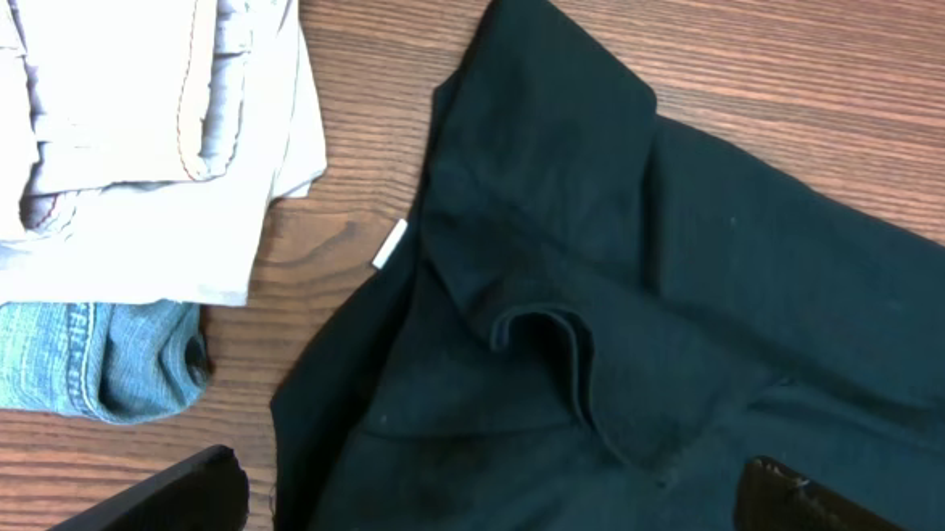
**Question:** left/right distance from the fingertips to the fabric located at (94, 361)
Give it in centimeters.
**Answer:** 15.6 centimeters left

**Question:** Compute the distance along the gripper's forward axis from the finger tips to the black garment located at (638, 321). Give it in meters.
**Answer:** 0.154 meters

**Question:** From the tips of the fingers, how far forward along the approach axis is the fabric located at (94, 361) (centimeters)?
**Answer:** 10.0 centimeters

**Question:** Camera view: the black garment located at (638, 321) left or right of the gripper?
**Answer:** right

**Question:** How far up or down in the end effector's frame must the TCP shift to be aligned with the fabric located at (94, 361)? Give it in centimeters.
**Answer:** 4.2 centimeters down

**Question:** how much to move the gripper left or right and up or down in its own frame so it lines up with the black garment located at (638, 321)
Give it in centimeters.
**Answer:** 7.3 centimeters right; 5.5 centimeters down

